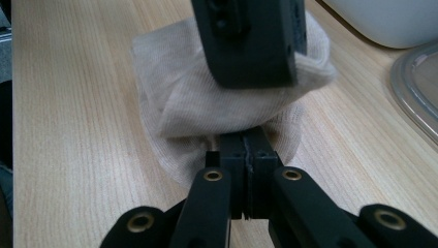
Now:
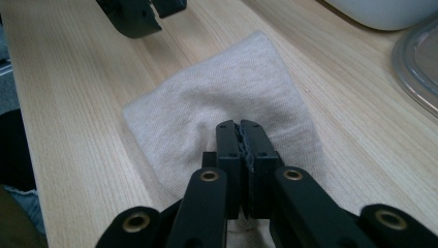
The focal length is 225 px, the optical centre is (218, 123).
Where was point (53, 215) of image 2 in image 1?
[24, 167]
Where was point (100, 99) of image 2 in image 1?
[97, 63]
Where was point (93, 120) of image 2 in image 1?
[86, 81]
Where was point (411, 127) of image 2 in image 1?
[401, 139]
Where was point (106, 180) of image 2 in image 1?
[89, 141]
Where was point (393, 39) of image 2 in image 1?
[393, 57]
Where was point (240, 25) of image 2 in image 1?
hidden
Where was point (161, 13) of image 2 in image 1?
moved
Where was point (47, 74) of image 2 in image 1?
[46, 30]
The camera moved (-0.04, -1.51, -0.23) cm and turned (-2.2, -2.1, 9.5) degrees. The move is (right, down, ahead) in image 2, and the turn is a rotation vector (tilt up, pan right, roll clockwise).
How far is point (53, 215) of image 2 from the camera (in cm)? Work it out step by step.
Same point in image 1: (24, 167)
Lens distortion: small
With the camera's turn undone = (24, 167) rotated by (2.2, 2.1, -9.5) degrees = (48, 186)
Shift in y = 186 - 215 = -29 px
Pixels from centre = 186 - 123 = 63 px
Depth = (focal length * move down - pixels from centre * move ahead) / shift = (225 * (-1.51) - 63 * (-0.23)) / (-29) = (-339.75 - (-14.49)) / (-29) = -325.26 / (-29) = 11.2 cm
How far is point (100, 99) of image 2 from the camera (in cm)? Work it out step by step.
Same point in image 1: (97, 63)
Lens distortion: small
With the camera's turn undone = (97, 63) rotated by (2.2, 2.1, -9.5) degrees = (98, 75)
Shift in y = 75 - 99 = -24 px
Pixels from centre = 75 - 123 = -48 px
Depth = (focal length * move down - pixels from centre * move ahead) / shift = (225 * (-1.51) - (-48) * (-0.23)) / (-24) = (-339.75 - 11.04) / (-24) = -350.79 / (-24) = 14.6 cm
